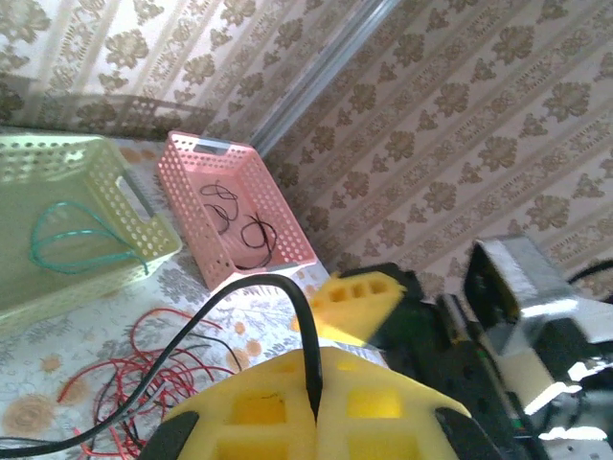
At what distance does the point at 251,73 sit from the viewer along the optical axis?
77.1 centimetres

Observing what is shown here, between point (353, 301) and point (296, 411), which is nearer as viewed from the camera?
point (296, 411)

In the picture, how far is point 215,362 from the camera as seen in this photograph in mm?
536

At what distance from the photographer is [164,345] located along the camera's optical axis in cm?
50.0

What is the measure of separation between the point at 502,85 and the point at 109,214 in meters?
0.715

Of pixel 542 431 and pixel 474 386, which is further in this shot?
pixel 542 431

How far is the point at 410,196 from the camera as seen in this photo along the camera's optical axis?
80.7cm

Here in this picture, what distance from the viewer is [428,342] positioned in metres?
0.216

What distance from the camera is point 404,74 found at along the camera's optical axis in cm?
78.1

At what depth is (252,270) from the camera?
572mm

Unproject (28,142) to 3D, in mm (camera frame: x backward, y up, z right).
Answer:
(-457, 109, -348)

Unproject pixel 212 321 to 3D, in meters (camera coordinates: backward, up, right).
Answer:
(-0.574, -0.140, -0.150)

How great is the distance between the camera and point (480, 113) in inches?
28.16

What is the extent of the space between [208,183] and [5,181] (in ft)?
1.116

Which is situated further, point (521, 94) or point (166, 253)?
point (521, 94)

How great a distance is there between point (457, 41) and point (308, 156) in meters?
0.405

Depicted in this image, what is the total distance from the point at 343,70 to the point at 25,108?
61.5 centimetres
